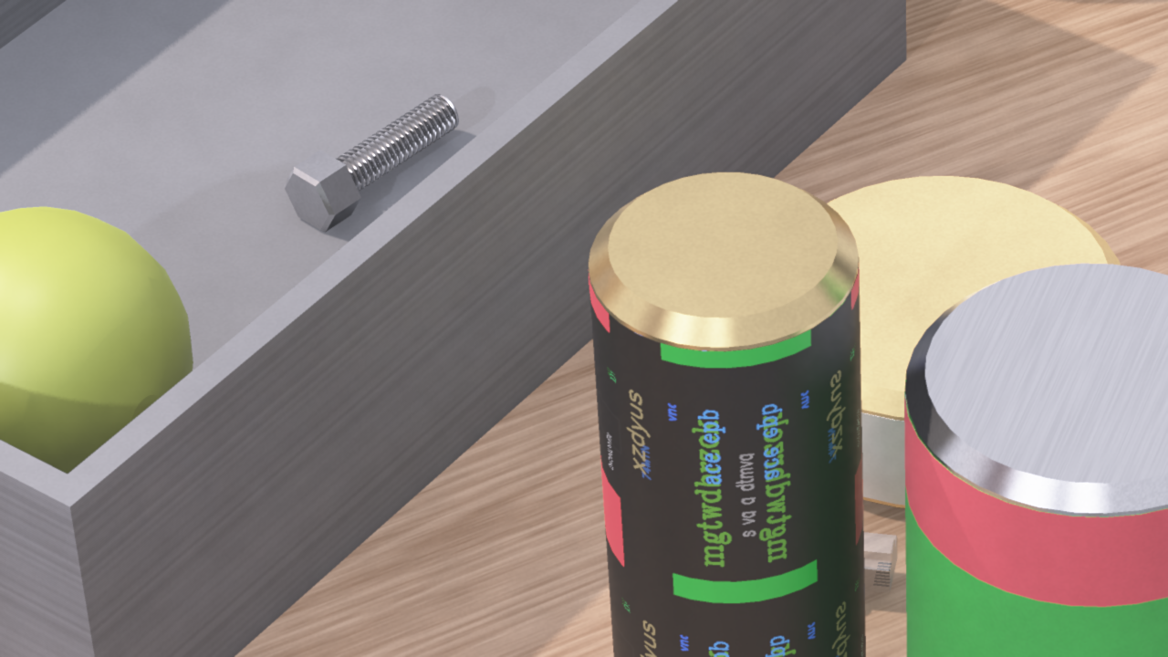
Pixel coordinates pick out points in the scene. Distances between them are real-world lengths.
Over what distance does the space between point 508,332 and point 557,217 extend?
0.029 meters

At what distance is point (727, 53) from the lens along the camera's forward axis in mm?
1109

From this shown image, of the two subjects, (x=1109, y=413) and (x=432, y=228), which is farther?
(x=432, y=228)

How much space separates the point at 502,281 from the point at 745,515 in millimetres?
151

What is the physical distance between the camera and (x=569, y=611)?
1.037 metres

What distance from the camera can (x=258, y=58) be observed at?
119.3 centimetres

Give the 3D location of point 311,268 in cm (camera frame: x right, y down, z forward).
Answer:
(-6.5, -1.4, 112.8)

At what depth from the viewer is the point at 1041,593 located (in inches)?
35.95

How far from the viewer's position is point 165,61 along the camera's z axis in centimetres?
119.4

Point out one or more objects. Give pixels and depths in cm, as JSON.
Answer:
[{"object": "bolt", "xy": [343, 177], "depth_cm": 113.2}]

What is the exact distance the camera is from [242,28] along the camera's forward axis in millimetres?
1203

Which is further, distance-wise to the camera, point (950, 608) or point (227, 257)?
point (227, 257)

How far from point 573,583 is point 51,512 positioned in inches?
5.27

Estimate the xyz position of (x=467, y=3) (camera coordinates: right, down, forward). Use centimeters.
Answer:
(-3.0, -8.3, 120.6)

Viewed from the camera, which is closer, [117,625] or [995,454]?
[995,454]

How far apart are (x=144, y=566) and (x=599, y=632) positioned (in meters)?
0.106

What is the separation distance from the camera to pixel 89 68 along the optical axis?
119.3cm

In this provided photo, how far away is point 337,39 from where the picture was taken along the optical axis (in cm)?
119.7
